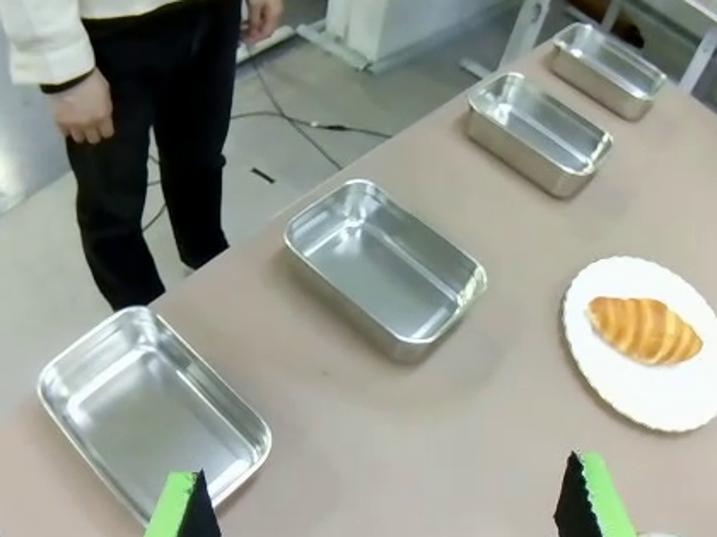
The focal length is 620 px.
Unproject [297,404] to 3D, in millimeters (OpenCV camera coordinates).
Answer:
(-54, 122, 543)

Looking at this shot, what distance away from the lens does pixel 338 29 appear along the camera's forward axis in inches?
92.95

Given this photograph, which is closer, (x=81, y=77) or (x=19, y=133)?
(x=81, y=77)

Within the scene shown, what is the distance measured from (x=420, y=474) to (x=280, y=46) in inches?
85.44

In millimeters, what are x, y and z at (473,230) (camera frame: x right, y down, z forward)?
(133, -44, 706)

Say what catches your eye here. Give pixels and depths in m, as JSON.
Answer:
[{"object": "counter", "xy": [477, 461], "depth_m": 0.536}]

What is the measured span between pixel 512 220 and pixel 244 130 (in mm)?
1498

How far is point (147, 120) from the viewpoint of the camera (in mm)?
1010

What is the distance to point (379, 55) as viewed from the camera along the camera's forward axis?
91.01 inches

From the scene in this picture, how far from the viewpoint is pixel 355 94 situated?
88.23 inches

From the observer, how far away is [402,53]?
7.901 ft

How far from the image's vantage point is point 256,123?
2074mm

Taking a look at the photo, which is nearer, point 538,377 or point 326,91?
point 538,377

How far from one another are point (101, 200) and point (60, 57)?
44.3 centimetres

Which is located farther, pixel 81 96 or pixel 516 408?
pixel 81 96

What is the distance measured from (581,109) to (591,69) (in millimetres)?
71

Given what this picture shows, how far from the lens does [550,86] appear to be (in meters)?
0.917

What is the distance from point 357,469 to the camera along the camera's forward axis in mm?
516
